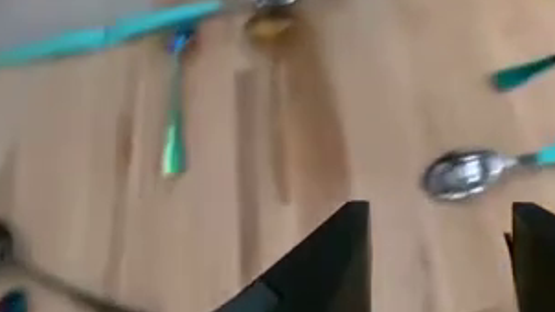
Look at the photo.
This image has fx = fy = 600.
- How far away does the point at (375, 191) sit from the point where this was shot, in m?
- It's about 0.432 meters away.
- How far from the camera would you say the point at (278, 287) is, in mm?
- It's about 73 millimeters away.
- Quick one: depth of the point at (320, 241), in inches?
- It's 3.4 inches away.
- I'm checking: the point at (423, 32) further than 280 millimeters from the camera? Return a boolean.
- True
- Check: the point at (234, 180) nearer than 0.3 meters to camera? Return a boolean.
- False
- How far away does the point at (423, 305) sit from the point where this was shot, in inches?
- Looks like 14.9 inches.
